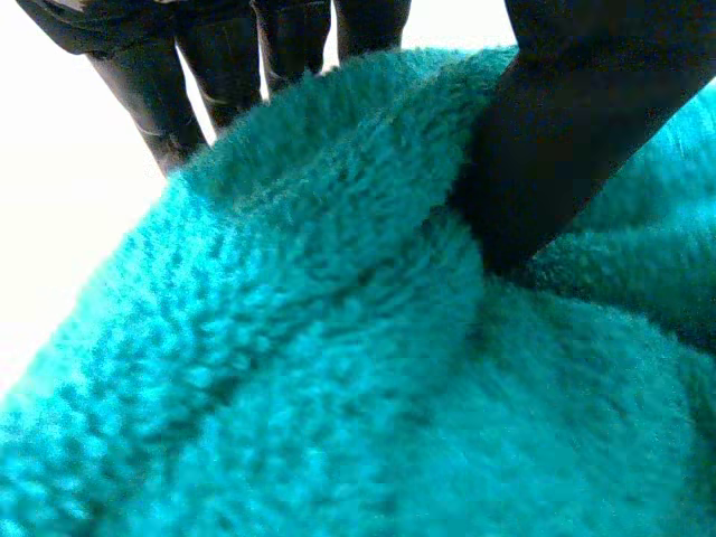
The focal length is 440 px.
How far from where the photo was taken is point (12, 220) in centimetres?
44.9

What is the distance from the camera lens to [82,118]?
45.2cm

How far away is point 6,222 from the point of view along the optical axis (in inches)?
17.62

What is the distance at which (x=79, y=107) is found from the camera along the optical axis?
45.0 centimetres

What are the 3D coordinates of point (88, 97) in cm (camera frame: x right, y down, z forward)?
(-28.0, -18.1, 45.2)

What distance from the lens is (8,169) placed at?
1.445 ft

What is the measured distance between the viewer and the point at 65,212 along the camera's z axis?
1.519 feet

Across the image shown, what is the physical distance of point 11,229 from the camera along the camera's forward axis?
450 millimetres

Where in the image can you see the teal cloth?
(337, 370)

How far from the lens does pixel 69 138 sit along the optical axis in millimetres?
453

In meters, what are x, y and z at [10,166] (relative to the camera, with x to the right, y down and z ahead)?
(-0.353, -0.107, 0.440)
